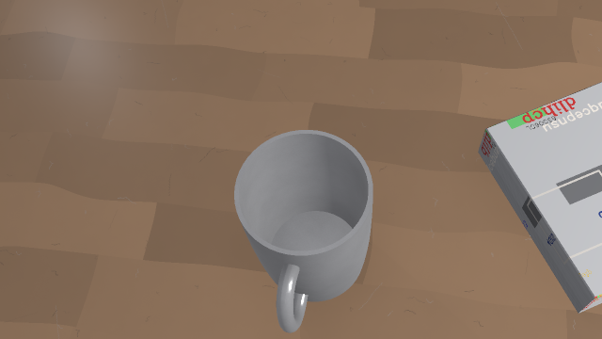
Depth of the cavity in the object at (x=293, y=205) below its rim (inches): 4 in
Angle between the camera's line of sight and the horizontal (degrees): 62°
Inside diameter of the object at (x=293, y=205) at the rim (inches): 3 in
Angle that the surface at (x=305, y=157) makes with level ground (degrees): 89°
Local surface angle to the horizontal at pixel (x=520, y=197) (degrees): 90°
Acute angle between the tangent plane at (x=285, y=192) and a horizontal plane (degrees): 87°
